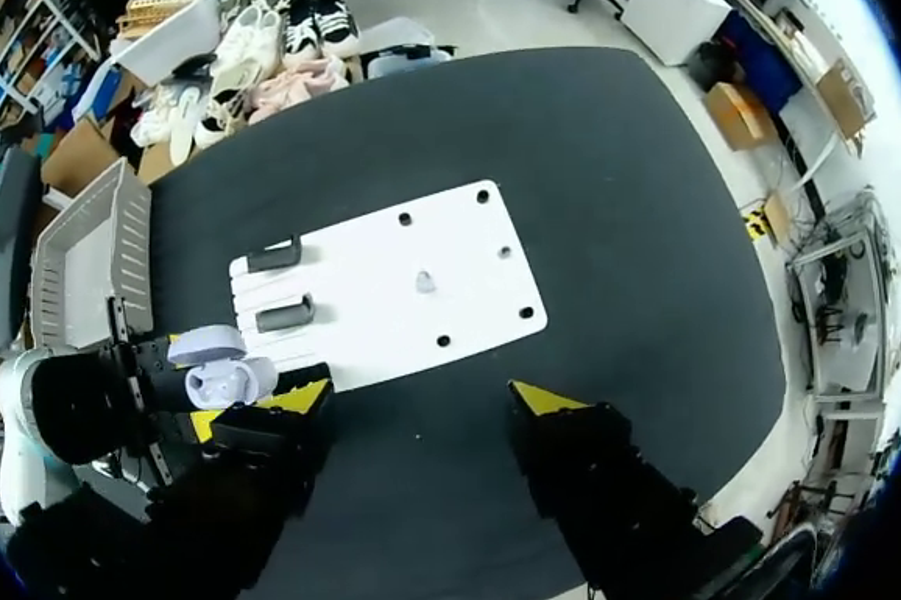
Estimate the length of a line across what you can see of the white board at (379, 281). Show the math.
True span ≈ 15.8 cm
Endpoints: (359, 217), (409, 373)
Span in the image = sqrt((409 - 359)^2 + (373 - 217)^2) = 164 px
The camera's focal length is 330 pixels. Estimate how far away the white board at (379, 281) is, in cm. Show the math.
Depth = focal length * true span / span in the image = 330 * 15.8 / 164 = 31.8 cm
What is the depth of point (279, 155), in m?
0.361
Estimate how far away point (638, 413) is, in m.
0.268
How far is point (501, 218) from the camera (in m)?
0.317
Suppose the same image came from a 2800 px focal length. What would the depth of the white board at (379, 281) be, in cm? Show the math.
Depth = focal length * true span / span in the image = 2800 * 15.8 / 164 = 269.8 cm
